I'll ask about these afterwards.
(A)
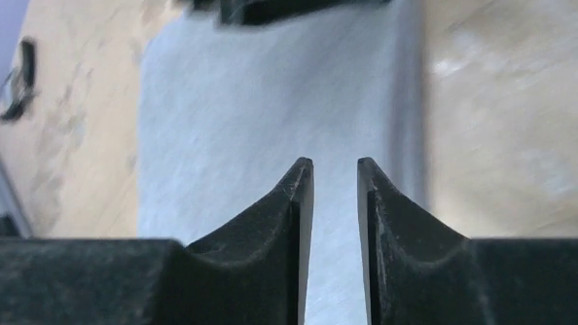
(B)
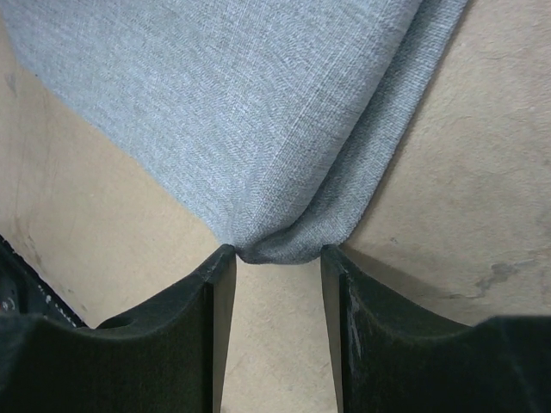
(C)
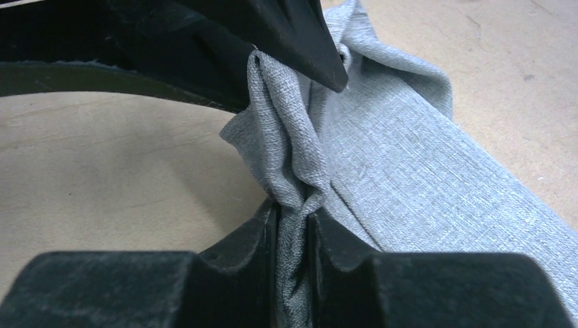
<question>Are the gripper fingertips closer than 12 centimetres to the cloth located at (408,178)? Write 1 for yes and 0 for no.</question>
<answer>1</answer>
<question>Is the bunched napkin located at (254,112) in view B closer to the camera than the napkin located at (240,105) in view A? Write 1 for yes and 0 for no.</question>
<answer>1</answer>
